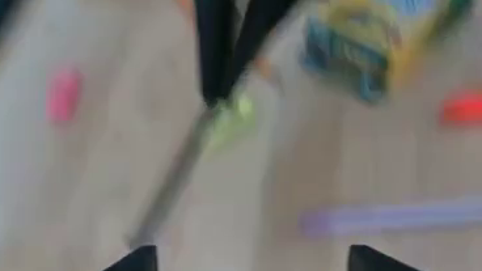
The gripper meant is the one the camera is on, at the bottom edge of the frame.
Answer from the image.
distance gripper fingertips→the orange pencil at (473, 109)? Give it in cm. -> About 22.4 centimeters from the orange pencil at (473, 109).
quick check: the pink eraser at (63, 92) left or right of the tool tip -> Left, as far as I can tell.
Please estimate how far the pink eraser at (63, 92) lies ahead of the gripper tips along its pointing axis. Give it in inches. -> About 10.8 inches, forward only.
